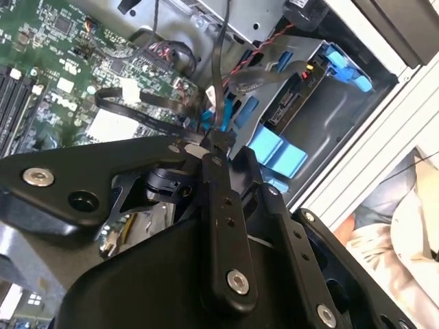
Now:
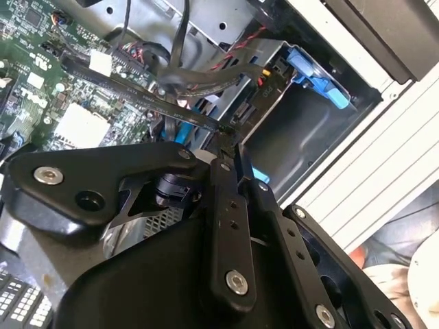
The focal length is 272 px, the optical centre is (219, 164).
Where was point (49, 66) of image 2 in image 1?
[78, 71]
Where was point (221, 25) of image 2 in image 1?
[255, 25]
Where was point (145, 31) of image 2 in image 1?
[166, 30]
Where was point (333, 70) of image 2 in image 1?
[360, 61]
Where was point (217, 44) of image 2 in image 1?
[250, 42]
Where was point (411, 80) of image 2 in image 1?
[420, 65]
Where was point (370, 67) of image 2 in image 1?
[390, 57]
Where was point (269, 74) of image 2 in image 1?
[312, 68]
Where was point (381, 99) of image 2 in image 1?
[397, 82]
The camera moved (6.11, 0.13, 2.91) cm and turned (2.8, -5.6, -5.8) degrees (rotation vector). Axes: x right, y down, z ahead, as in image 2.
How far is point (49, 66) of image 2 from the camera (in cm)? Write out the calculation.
Same point in image 1: (78, 71)
Lens distortion: small
Corrected for the turn = (78, 71) rotated by (-2.8, 5.6, 5.8) degrees = (121, 78)
Parallax in x = 121 − 49 = 72 px
Pixels from centre = 121 − 219 = -98 px
Depth = (focal length × move right − pixels from centre × move ahead) ÷ parallax = (272 × 6.11 − (-98) × 2.91) ÷ 72 = (1661.92 − (-285.18)) ÷ 72 = 1947.1 ÷ 72 = 27.0 cm
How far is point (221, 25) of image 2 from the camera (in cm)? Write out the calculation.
Same point in image 1: (255, 25)
Lens distortion: small
Corrected for the turn = (255, 25) rotated by (-2.8, 5.6, 5.8) degrees = (295, 44)
Parallax in x = 295 − 221 = 74 px
Pixels from centre = 295 − 219 = 76 px
Depth = (focal length × move right − pixels from centre × move ahead) ÷ parallax = (272 × 6.11 − 76 × 2.91) ÷ 74 = (1661.92 − 221.16) ÷ 74 = 1440.76 ÷ 74 = 19.5 cm
